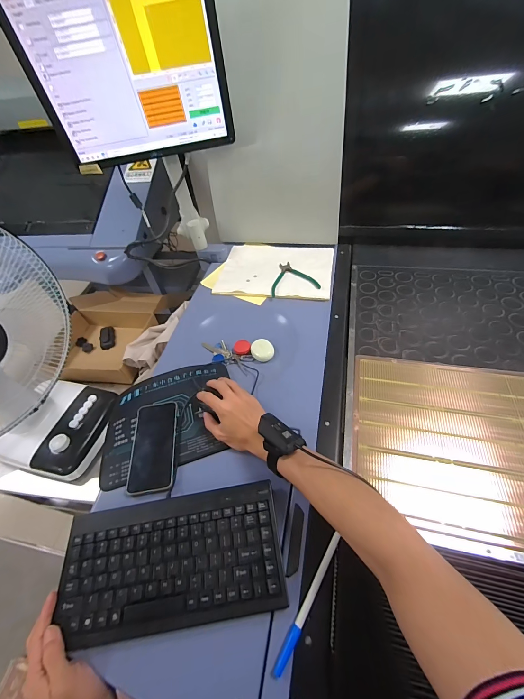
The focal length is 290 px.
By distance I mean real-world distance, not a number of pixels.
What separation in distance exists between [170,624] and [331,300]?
652 mm

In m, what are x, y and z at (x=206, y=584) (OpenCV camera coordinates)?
(-0.070, 0.297, 0.368)

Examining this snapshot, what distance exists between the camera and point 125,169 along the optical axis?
1.390m

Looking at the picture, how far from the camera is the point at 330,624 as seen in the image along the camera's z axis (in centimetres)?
34.8

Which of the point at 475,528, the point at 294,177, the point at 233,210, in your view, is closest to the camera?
the point at 475,528

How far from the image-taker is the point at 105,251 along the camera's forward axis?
1.287 m

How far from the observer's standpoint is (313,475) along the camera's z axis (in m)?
0.374

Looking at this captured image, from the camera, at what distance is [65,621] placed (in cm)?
35.6

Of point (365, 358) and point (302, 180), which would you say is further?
point (302, 180)

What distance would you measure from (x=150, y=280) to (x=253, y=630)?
1653 millimetres

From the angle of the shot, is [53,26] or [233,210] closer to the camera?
[53,26]

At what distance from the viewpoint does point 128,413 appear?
1.869 ft

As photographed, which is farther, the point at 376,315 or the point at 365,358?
the point at 376,315

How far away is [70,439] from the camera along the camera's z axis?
2.562 ft

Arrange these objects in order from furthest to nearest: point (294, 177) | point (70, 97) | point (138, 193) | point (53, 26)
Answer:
point (138, 193), point (294, 177), point (70, 97), point (53, 26)

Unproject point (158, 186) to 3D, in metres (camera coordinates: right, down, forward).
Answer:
(-0.500, -0.787, 1.409)

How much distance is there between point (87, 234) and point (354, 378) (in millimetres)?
1383

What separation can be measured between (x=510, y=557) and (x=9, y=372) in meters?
0.968

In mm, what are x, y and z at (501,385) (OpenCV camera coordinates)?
(435, 65, 529)

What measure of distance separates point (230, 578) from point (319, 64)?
974 millimetres

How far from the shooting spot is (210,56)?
0.570 metres

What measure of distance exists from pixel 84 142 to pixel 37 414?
70.8 cm

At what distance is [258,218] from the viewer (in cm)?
88.5
